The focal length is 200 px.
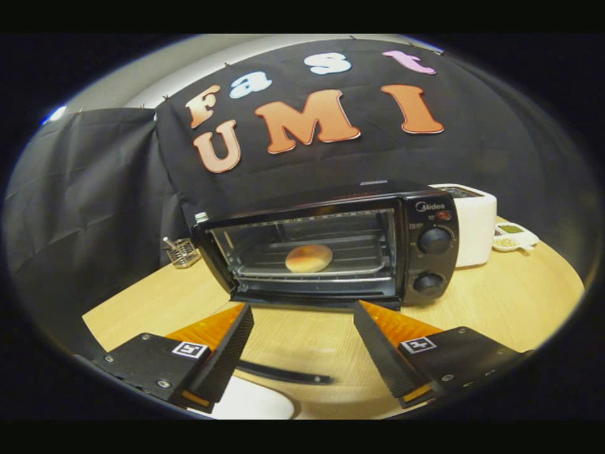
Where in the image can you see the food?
(309,257)

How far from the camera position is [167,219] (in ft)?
3.145

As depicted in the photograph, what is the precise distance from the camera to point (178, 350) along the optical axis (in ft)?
0.207

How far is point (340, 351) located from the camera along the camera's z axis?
0.222 meters

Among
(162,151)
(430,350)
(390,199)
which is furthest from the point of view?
(162,151)

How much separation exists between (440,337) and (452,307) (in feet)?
0.821

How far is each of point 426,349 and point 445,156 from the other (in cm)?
75.8

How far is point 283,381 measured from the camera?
7.14 inches

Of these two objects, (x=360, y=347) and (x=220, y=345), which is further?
(x=360, y=347)

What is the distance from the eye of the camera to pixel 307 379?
0.592 ft

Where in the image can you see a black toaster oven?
[333, 246]

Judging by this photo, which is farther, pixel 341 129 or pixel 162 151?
pixel 162 151

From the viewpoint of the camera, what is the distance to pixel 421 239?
207 millimetres

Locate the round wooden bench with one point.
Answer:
(497, 296)

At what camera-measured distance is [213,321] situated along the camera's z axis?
0.110 metres

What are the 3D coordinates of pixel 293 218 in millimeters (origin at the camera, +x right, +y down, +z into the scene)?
(-12, -13, 270)

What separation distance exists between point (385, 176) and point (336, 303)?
1.828 ft

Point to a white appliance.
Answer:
(475,224)

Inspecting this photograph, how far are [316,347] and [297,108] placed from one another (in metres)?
0.811

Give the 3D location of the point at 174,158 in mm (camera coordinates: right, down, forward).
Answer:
(-691, -431, 882)

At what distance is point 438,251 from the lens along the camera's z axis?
0.660 ft

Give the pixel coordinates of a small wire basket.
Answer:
(181,251)
